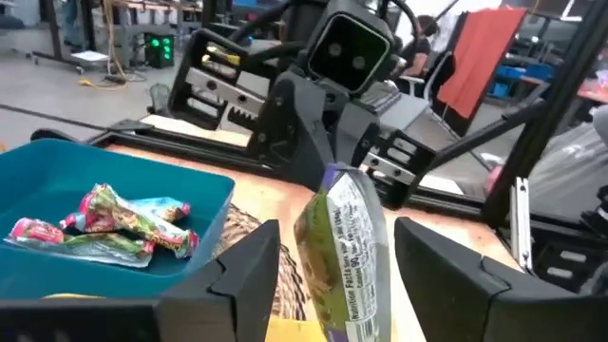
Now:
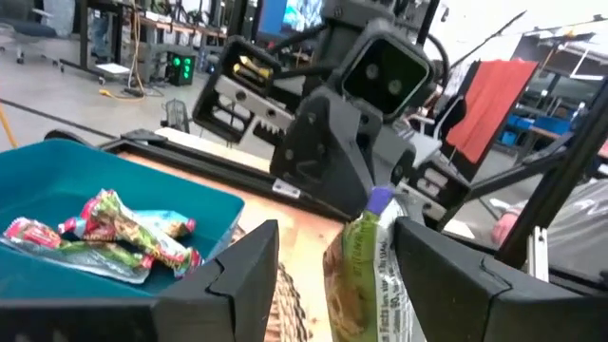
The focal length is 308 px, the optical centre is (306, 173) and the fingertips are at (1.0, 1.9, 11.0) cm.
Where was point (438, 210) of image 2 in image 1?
[408, 175]
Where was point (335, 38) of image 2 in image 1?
[301, 15]
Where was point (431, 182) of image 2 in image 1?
[401, 150]
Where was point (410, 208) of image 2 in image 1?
[364, 181]
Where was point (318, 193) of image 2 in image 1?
[289, 171]
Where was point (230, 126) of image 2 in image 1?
[206, 115]
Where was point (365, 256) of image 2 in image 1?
[323, 224]
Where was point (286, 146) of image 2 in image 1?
[259, 130]
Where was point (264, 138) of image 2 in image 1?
[239, 123]
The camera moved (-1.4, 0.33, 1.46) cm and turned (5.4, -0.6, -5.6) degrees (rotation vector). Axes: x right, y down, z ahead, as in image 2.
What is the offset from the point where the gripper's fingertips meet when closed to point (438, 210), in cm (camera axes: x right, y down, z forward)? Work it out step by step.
Match in image 1: (408, 175)
Lens distortion: small
Corrected for the turn = (408, 175) rotated by (-5.4, 0.6, 5.6) degrees = (410, 214)
Parallax in x = 410 - 438 = -28 px
Pixels from centre = 410 - 306 = 104 px
Depth = (focal length * move right - pixels from centre * move ahead) / parallax = (308 * (-1.4) - 104 * 1.46) / (-28) = (-431.2 - 151.84) / (-28) = -583.04 / (-28) = 20.8 cm
Right of the camera = (x - centre x) * depth / focal length = (438 - 306) * 20.8 / 308 = 8.9 cm
Down from the camera = (y - centre y) * depth / focal length = (210 - 173) * 20.8 / 308 = 2.5 cm
From the fingertips = (right, down, depth) - fingertips = (8.9, 2.5, 20.8) - (1.0, 1.9, 11.0) = (7.9, 0.6, 9.8) cm
Between the fingers? no
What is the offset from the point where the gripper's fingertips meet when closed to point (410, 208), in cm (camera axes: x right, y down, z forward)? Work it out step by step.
Match in image 1: (364, 181)
Lens distortion: small
Corrected for the turn = (364, 181) rotated by (-5.4, 0.6, 5.6) degrees = (365, 216)
Parallax in x = 365 - 410 = -45 px
Pixels from centre = 365 - 306 = 59 px
Depth = (focal length * move right - pixels from centre * move ahead) / parallax = (308 * (-1.4) - 59 * 1.46) / (-45) = (-431.2 - 86.14) / (-45) = -517.34 / (-45) = 11.5 cm
Right of the camera = (x - centre x) * depth / focal length = (410 - 306) * 11.5 / 308 = 3.9 cm
Down from the camera = (y - centre y) * depth / focal length = (208 - 173) * 11.5 / 308 = 1.3 cm
From the fingertips = (right, down, depth) - fingertips = (3.9, 1.3, 11.5) - (1.0, 1.9, 11.0) = (2.9, -0.6, 0.5) cm
Between the fingers? maybe
